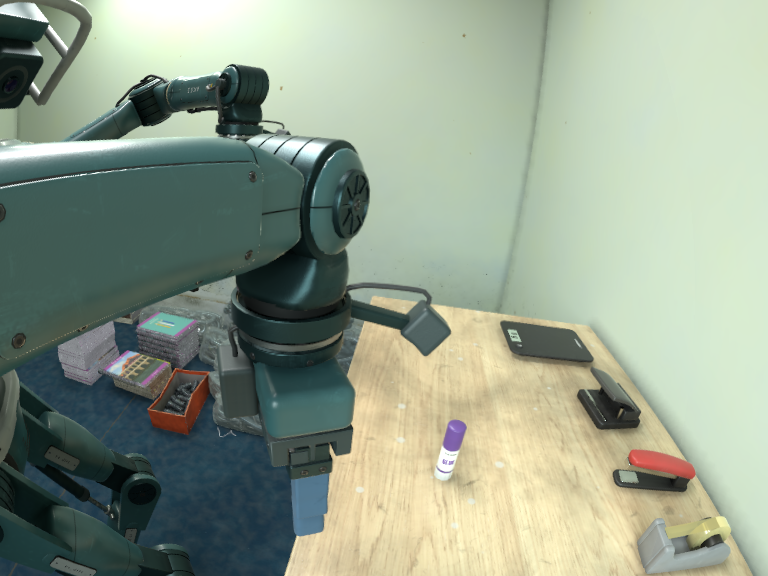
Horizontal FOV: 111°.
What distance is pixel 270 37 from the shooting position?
1.780 m

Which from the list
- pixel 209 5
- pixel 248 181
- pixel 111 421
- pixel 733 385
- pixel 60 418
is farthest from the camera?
pixel 209 5

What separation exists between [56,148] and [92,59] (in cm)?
299.7

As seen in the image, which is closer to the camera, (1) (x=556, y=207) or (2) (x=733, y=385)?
(2) (x=733, y=385)

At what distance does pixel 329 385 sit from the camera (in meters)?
0.196

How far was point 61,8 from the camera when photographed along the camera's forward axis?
0.834 ft

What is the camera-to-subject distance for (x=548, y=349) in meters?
0.866

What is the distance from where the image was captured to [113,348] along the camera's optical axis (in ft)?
5.953

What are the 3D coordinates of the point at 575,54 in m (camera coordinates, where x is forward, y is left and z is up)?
(1.280, -0.776, 0.946)

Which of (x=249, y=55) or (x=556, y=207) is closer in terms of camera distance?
(x=556, y=207)

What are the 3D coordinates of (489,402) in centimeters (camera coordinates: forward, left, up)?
(68.7, -19.3, -21.0)

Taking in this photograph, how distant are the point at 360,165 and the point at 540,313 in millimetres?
1490

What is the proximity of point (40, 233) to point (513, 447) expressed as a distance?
64.3 cm

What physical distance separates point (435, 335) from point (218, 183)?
15.9 cm

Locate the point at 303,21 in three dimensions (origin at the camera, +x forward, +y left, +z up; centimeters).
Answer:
(173.9, 42.6, 141.1)

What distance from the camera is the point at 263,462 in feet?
4.693

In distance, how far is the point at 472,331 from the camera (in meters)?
0.956

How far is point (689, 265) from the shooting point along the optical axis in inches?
24.96

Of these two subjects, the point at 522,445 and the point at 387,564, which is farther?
the point at 522,445

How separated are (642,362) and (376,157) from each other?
5.285 ft

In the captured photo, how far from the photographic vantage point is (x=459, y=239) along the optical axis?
6.865 ft

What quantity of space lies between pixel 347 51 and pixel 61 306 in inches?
83.09

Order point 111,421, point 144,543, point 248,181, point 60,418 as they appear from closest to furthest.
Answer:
point 248,181 < point 60,418 < point 144,543 < point 111,421
